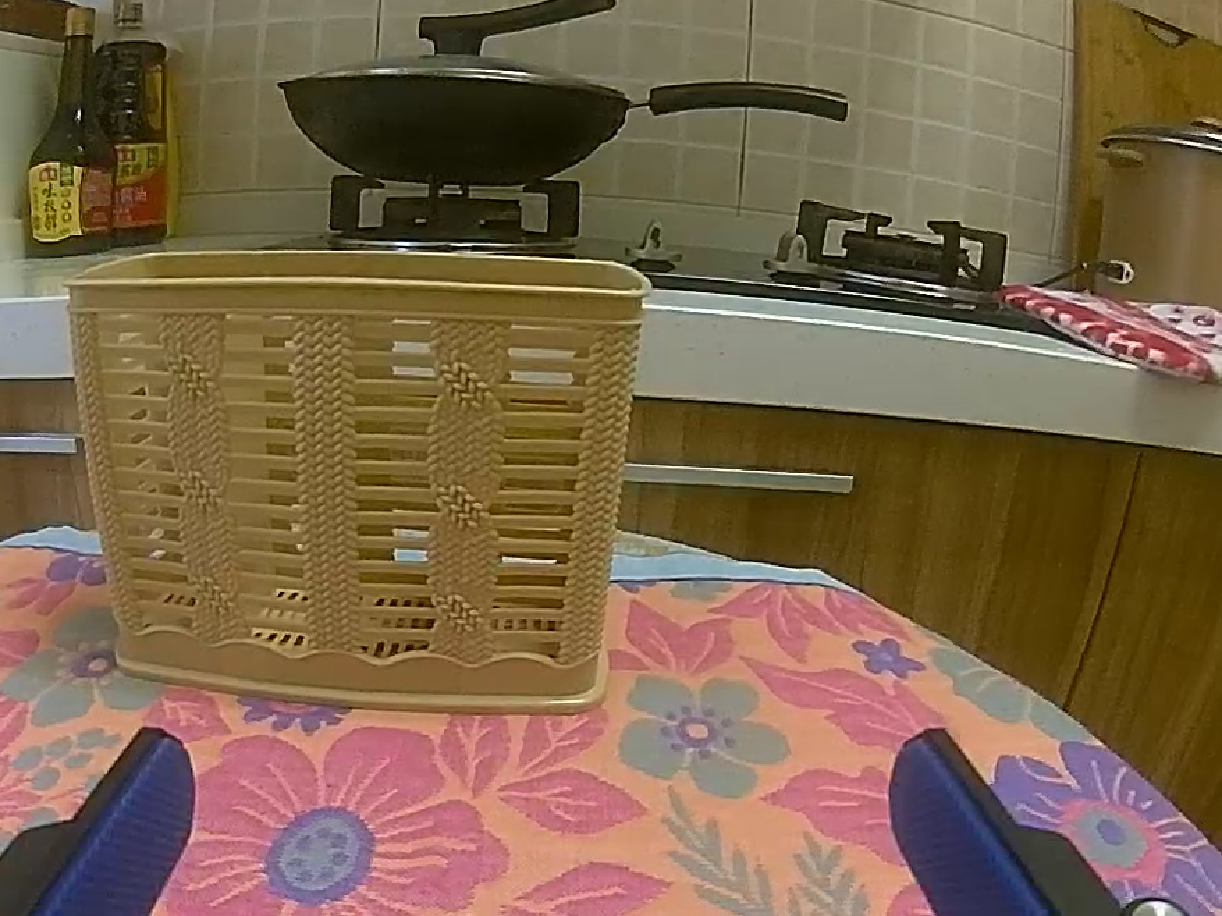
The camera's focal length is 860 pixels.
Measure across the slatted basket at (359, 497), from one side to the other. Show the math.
Real size ≈ 16.0 cm
Opposite edges: (340, 697), (358, 251)
Apparent size = √((358 − 340)² + (697 − 251)²) = 446 px
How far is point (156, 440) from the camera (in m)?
0.254
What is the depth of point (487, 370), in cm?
24.5
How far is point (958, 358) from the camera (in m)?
0.449
